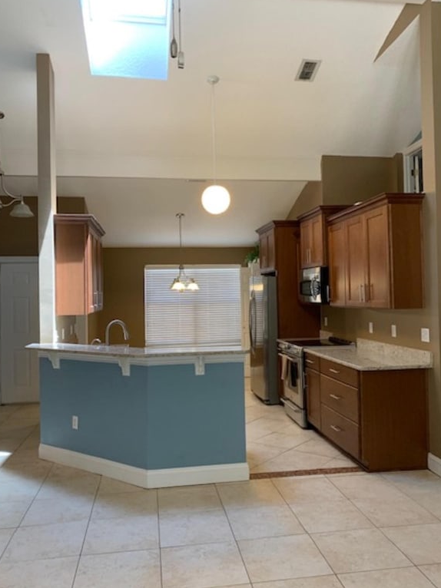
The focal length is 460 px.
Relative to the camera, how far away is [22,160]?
534 cm

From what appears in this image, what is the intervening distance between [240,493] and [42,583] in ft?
4.78

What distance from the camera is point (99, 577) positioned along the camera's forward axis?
235cm

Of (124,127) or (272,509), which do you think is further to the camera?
(124,127)

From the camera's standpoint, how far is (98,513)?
3061 millimetres

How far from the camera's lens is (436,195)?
358cm

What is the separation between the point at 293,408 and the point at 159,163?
331 centimetres

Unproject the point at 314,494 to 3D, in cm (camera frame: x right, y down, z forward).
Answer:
(67, 143, 330)

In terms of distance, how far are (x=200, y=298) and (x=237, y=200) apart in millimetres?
2406

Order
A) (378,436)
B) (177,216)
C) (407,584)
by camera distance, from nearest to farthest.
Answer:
(407,584) → (378,436) → (177,216)

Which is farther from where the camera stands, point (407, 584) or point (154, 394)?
point (154, 394)

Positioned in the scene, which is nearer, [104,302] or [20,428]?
[20,428]

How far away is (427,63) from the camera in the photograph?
12.0 feet

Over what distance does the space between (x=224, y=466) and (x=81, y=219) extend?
2.72 metres

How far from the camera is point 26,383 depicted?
6.27 meters

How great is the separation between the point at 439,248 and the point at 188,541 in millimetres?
2757

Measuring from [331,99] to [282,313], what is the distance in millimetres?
2650

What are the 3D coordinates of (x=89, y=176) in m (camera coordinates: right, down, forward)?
(-1.58, -1.41, 5.53)

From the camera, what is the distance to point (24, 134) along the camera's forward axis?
5164 millimetres

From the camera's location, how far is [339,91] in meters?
4.74

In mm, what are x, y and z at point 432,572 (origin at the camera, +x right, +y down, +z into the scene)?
(1072, 1404, 2340)

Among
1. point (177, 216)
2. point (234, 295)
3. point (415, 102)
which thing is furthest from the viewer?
point (234, 295)

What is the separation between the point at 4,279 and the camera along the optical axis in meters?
6.22
